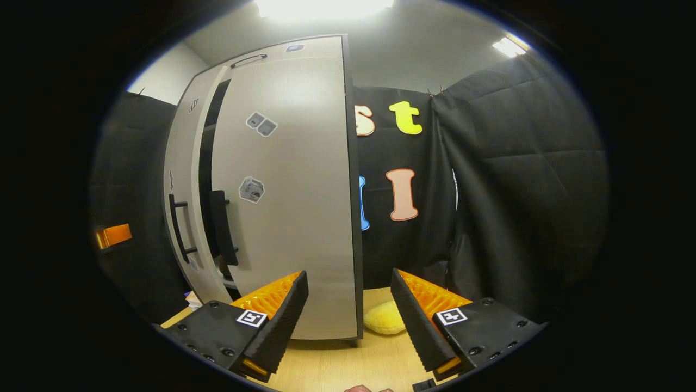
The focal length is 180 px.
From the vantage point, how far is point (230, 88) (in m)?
0.224

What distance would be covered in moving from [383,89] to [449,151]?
24.43 inches

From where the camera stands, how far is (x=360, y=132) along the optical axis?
0.860 meters

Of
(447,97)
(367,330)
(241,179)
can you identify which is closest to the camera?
(241,179)

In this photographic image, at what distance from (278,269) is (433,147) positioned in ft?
3.440

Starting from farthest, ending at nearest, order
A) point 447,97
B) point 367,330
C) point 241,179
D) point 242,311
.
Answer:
1. point 447,97
2. point 367,330
3. point 241,179
4. point 242,311

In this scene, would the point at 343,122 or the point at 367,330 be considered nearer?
the point at 343,122

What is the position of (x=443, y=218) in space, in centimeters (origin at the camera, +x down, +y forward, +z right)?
(12.2, 89.1, 54.8)

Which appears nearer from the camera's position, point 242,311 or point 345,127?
point 242,311

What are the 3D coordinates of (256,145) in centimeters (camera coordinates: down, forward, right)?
(-10.4, 24.8, -15.4)

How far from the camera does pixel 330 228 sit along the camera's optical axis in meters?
0.288

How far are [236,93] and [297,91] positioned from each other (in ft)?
0.437

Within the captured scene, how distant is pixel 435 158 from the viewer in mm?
923

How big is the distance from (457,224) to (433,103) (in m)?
0.911

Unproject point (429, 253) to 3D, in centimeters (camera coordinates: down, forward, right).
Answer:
(36.3, 90.3, 48.2)

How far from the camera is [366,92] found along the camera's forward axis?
0.881 metres

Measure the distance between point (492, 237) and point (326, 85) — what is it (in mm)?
892

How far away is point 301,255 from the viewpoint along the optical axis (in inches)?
11.08

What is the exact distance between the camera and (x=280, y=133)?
25.4 centimetres

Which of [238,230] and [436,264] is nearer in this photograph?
[238,230]

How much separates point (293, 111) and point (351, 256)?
12.25 inches

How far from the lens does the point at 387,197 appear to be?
0.887 meters

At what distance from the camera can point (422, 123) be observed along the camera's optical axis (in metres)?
0.917
